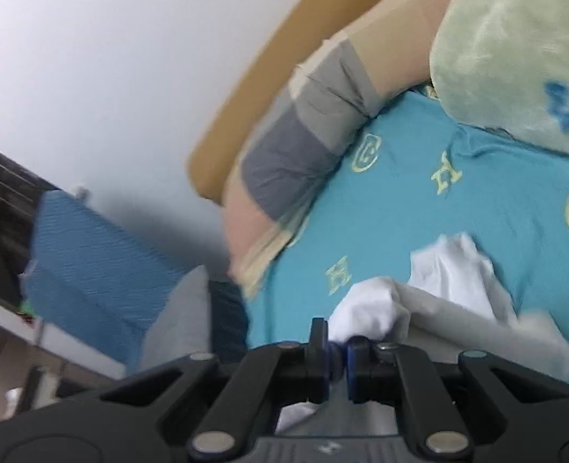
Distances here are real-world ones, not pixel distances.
Between pixel (311, 270) and pixel (140, 207), how far is it? -> The distance is about 820 mm.
I'm trying to figure out if pixel (319, 21) or pixel (530, 91) is closer to the camera. Which? -> pixel (530, 91)
If you measured from the camera, how much farther would pixel (95, 92) be than pixel (311, 270)? -> 412 mm behind.
